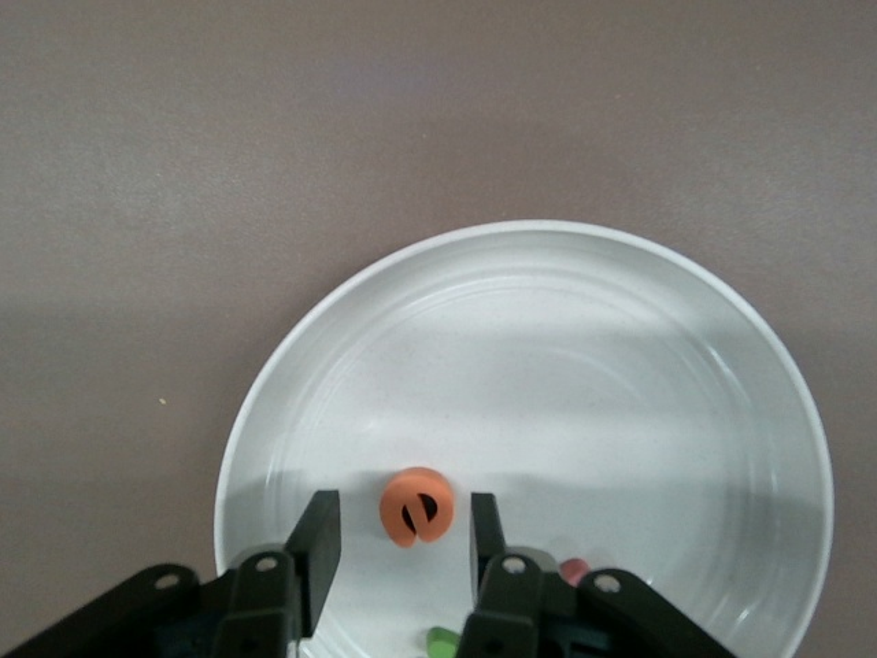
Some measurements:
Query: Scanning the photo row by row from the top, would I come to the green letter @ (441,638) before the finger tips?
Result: no
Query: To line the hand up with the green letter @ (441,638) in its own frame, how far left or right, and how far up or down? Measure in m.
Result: right by 0.011 m / down by 0.054 m
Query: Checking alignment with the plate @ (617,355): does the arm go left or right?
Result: right
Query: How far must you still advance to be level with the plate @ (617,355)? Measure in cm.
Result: about 2.4 cm
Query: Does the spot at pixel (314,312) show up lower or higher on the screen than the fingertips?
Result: higher
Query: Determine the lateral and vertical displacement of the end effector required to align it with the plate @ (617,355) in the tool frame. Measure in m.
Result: right by 0.072 m / up by 0.049 m
